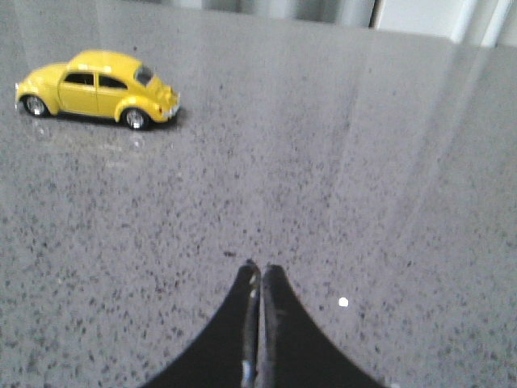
width across the yellow beetle: 1.8 inches
